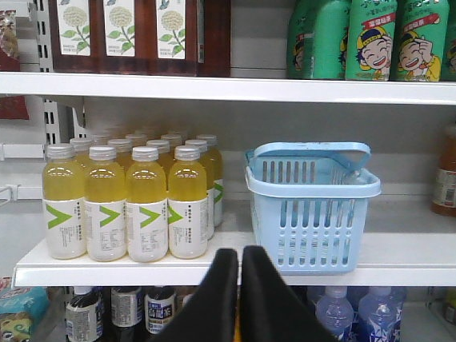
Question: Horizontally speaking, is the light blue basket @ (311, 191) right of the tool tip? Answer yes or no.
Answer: Yes.

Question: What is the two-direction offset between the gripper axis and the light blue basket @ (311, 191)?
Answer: Move the gripper 4.2in to the right and 5.9in down.

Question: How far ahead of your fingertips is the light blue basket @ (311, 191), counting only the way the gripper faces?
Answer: 15.8in or so.

